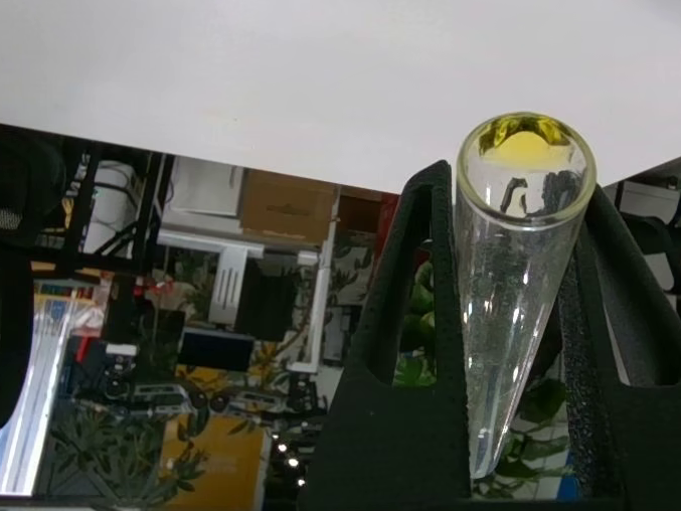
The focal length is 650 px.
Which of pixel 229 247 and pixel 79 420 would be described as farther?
pixel 79 420

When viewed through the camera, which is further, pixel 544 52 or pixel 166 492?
pixel 166 492

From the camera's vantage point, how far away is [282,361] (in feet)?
10.48

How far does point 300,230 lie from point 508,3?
2.34 metres

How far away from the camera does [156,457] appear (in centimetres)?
369.4

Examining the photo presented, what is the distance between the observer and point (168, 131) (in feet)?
1.49

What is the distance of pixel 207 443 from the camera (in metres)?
3.74

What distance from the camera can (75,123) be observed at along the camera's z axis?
1.550ft

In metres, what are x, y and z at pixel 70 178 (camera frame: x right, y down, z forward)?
(-0.558, -0.166, 1.466)

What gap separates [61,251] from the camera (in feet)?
4.57

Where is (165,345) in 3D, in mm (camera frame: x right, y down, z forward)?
(-761, 396, 3102)

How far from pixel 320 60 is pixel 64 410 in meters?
3.67

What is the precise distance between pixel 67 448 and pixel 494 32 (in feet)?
12.45

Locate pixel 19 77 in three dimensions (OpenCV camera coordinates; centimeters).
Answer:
(-18.0, -10.2, 39.6)

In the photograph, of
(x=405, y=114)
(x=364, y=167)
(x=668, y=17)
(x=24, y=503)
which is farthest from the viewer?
(x=24, y=503)

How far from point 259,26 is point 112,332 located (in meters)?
2.38

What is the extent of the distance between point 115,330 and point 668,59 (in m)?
2.45

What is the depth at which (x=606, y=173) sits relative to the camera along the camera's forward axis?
0.40m

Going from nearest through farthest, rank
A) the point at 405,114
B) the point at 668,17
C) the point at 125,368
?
the point at 668,17, the point at 405,114, the point at 125,368

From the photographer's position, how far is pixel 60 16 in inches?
12.06

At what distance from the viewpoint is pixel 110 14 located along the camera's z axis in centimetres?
29.5

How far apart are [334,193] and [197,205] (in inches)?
20.86

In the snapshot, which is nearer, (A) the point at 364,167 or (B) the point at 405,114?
(B) the point at 405,114
